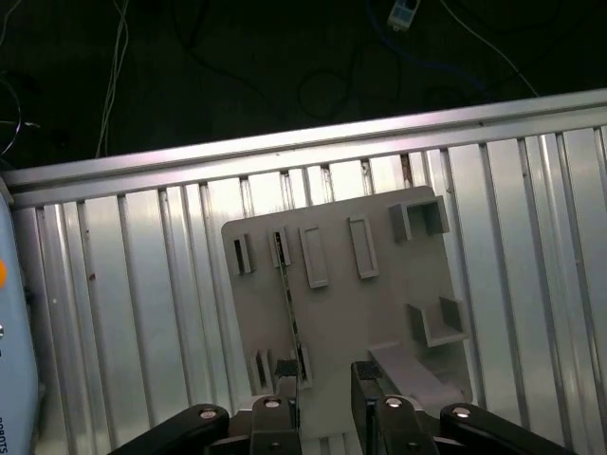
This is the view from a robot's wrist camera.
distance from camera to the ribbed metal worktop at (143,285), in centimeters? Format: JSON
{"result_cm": 36.1}

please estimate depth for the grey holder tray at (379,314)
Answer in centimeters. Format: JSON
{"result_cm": 35.7}

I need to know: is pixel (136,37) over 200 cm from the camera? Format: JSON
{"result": false}

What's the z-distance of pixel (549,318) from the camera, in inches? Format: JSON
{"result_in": 14.5}

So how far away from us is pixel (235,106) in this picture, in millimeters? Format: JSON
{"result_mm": 1181}

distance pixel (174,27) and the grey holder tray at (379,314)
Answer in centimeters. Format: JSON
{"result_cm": 120.6}

